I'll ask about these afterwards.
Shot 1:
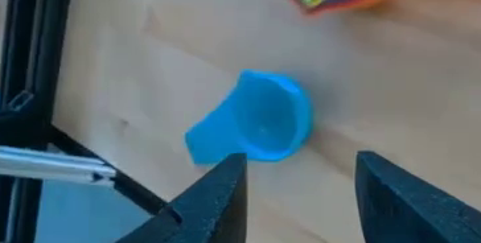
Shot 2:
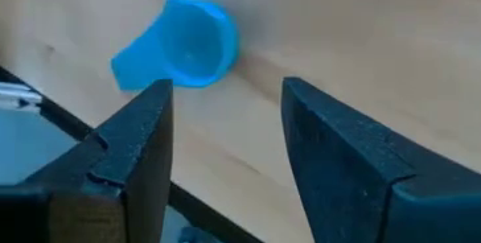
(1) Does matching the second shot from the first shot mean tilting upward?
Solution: no
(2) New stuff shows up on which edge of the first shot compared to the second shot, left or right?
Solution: left
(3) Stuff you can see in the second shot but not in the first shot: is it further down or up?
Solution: down
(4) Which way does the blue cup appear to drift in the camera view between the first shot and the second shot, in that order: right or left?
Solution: left
